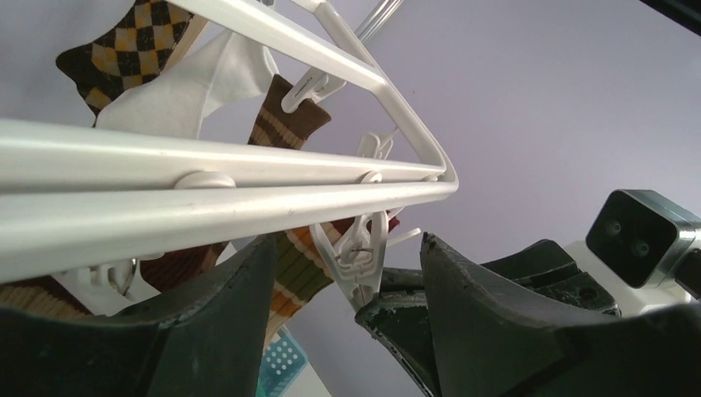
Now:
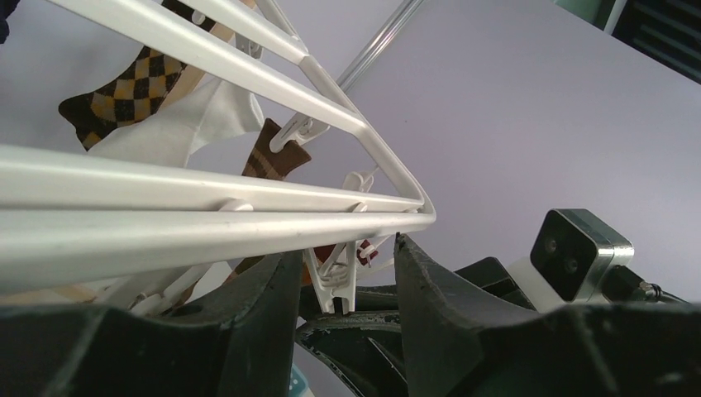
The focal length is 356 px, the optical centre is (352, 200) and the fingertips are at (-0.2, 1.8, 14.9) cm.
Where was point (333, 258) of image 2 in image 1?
[352, 240]
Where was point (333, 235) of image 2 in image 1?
[336, 211]
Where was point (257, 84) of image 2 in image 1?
[263, 34]
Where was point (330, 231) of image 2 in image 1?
[332, 208]
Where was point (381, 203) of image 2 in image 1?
[396, 170]
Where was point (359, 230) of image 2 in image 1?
[368, 204]
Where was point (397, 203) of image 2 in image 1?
[414, 171]
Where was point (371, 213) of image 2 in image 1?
[383, 184]
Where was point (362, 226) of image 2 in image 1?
[372, 199]
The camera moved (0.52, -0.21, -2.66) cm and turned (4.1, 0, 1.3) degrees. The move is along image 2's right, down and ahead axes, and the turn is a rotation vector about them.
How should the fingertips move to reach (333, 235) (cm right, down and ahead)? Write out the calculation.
In image 1: (336, 211)
Lens distortion: small
With the camera's turn undone = (336, 211) rotated by (-4.1, 0, -1.3) degrees = (336, 237)
Parallax in x = 336 − 333 = 3 px, too small to triangulate
Depth ≈ 13.5 cm
Right of the camera = (x − centre x) × depth ÷ focal length = (333 − 352) × 13.5 ÷ 356 = -0.7 cm
Down from the camera = (y − centre y) × depth ÷ focal length = (235 − 200) × 13.5 ÷ 356 = 1.3 cm
From the fingertips = (right, down, depth) − fingertips = (-0.7, 1.3, 13.5) − (-0.2, 1.8, 14.9) = (-0.5, -0.5, -1.4) cm
Between the fingers? maybe
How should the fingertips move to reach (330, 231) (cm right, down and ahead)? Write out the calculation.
In image 1: (332, 208)
Lens distortion: small
With the camera's turn undone = (332, 208) rotated by (-4.1, 0, -1.3) degrees = (332, 234)
Parallax in y = 234 − 231 = 3 px, too small to triangulate
Depth ≈ 13.0 cm
Right of the camera = (x − centre x) × depth ÷ focal length = (330 − 352) × 13.0 ÷ 356 = -0.8 cm
Down from the camera = (y − centre y) × depth ÷ focal length = (231 − 200) × 13.0 ÷ 356 = 1.1 cm
From the fingertips = (right, down, depth) − fingertips = (-0.8, 1.1, 13.0) − (-0.2, 1.8, 14.9) = (-0.6, -0.7, -1.9) cm
Between the fingers? no
